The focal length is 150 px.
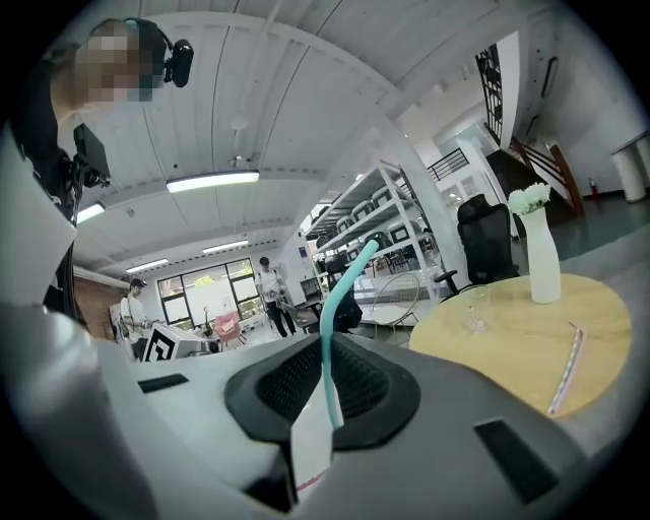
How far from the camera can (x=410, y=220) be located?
141.8 cm

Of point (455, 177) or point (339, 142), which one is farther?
point (455, 177)

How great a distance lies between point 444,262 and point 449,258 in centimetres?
7.5

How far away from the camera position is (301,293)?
17.663ft

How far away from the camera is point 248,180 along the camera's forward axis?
6.029 ft

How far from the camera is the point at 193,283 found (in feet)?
13.11

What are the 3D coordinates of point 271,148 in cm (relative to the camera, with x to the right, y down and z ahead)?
(-77.3, -156.1, 181.5)

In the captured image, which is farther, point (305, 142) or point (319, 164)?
point (319, 164)

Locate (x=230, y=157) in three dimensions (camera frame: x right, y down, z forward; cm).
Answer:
(-131.6, -138.7, 165.8)

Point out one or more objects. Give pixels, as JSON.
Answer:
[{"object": "cup", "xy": [475, 309]}, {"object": "teal straw", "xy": [327, 325]}]

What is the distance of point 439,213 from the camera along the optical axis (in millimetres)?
1396

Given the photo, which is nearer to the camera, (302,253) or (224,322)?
(224,322)

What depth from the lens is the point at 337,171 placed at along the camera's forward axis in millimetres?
2504

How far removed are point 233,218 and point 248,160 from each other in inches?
68.46

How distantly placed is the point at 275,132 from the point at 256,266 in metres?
4.17

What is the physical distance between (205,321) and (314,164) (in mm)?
5393

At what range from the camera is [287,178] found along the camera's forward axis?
2.39 m

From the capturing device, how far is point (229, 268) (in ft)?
15.12
